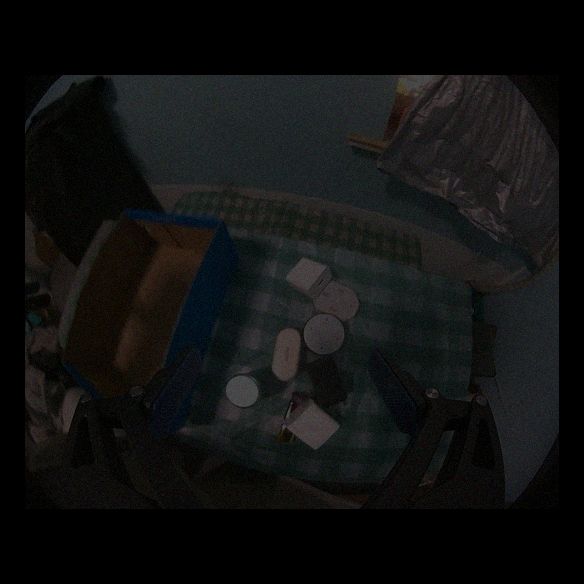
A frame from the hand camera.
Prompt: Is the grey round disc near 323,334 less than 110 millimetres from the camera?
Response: no

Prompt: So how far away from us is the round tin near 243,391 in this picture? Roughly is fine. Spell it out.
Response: two hundred seventeen millimetres

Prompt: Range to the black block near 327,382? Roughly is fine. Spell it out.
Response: two hundred forty millimetres

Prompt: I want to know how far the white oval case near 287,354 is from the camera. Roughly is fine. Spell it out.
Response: two hundred sixty-nine millimetres

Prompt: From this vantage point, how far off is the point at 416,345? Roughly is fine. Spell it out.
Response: two hundred eighty-five millimetres

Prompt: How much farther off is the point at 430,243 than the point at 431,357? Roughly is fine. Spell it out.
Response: four hundred sixty-three millimetres

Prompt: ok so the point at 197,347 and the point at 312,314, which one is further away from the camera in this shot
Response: the point at 312,314

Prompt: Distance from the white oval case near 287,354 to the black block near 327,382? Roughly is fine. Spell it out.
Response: sixty-six millimetres

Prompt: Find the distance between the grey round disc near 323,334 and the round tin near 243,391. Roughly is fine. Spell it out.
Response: one hundred thirty millimetres

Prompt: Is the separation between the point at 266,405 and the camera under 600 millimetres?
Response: yes

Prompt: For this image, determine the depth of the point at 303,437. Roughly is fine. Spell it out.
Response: two hundred seventeen millimetres

